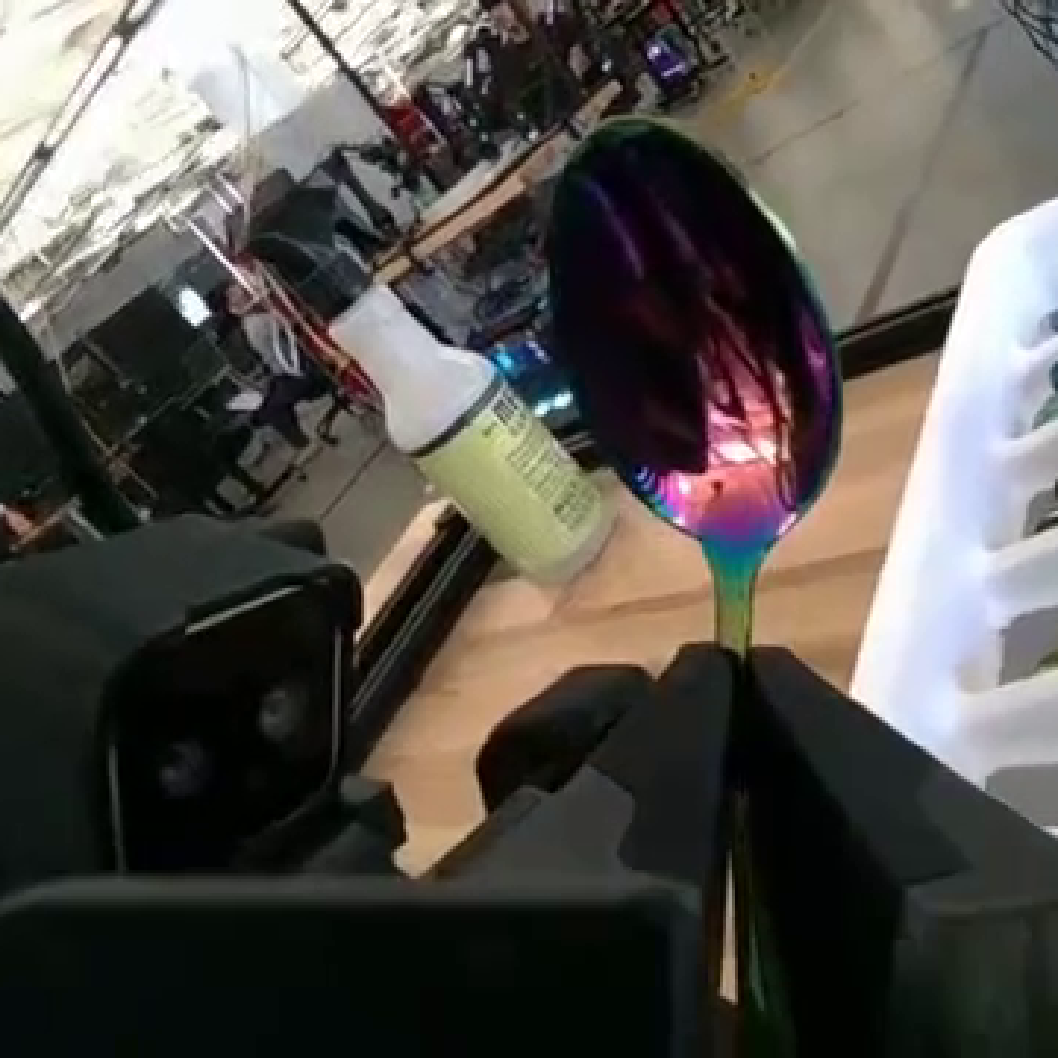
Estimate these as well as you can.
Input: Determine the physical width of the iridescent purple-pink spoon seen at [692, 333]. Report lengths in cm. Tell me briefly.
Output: 3 centimetres, roughly.
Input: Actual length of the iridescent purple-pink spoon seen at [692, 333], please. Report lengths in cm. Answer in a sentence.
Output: I make the iridescent purple-pink spoon seen at [692, 333] about 5 centimetres.
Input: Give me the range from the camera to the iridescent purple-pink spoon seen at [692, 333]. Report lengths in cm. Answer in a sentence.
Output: The depth is 11 centimetres.
